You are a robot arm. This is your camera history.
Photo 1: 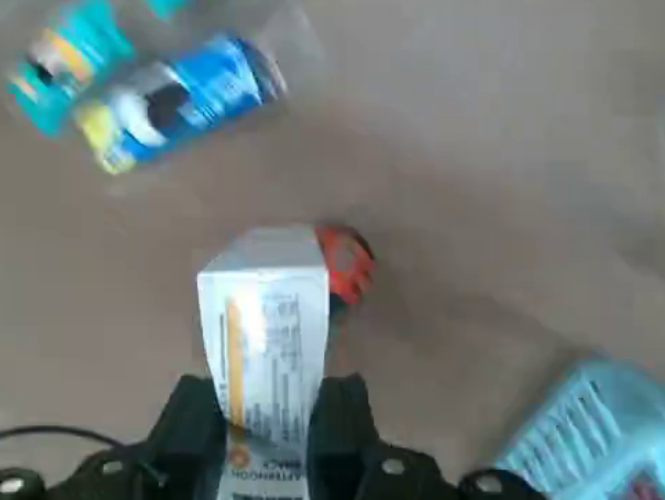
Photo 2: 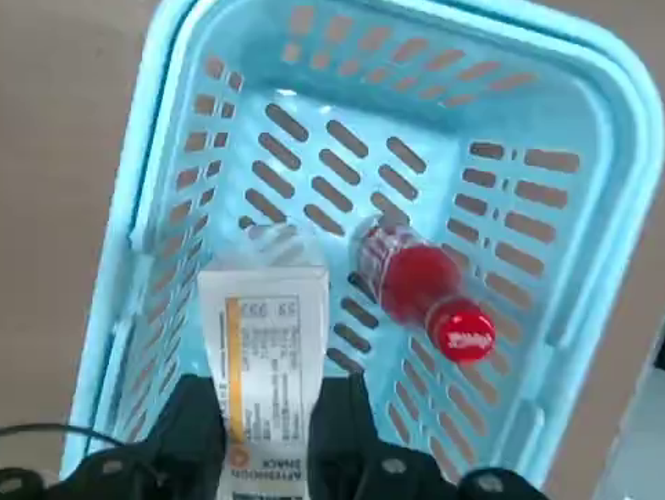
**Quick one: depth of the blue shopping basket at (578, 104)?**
~258 millimeters

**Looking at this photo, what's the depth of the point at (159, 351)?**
~323 millimeters

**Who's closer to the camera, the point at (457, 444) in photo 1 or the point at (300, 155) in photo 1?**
the point at (300, 155) in photo 1

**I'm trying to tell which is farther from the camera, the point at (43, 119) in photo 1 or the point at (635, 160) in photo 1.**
the point at (635, 160) in photo 1

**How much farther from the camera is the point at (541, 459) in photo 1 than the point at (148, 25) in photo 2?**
209 millimeters

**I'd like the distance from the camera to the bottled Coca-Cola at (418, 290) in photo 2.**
~284 millimeters

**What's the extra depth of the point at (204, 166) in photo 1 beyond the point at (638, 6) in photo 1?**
~94 millimeters

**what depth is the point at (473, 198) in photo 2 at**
~372 millimeters

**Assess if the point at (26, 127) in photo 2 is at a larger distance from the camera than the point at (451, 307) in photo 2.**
yes

